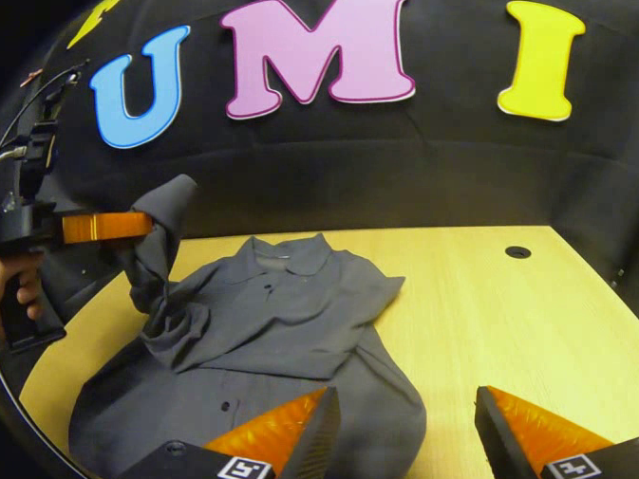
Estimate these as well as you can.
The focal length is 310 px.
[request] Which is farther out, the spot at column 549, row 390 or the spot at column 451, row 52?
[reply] spot at column 451, row 52
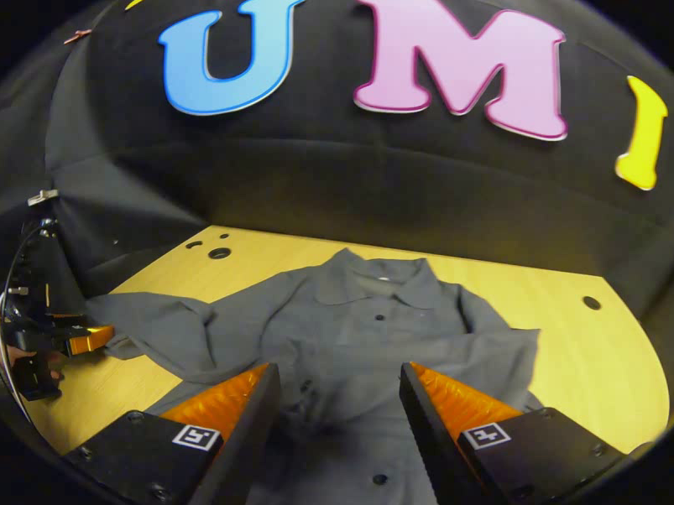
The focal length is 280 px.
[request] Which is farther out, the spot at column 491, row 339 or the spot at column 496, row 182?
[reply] spot at column 496, row 182
